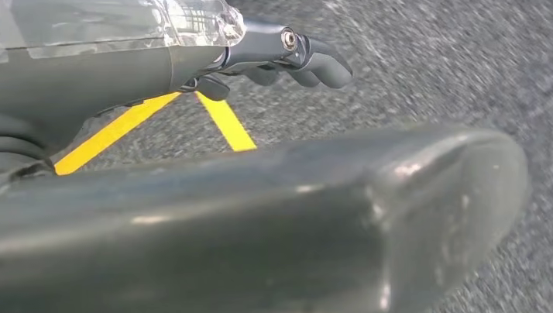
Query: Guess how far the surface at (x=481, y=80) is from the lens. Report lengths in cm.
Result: 56.4 centimeters.
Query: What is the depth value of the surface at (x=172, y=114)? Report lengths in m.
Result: 0.618 meters.
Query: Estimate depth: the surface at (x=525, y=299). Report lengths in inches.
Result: 19.9 inches.
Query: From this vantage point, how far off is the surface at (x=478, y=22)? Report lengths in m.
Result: 0.581 meters.
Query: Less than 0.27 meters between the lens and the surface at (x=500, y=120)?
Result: No.
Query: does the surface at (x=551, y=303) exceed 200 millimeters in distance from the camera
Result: Yes.
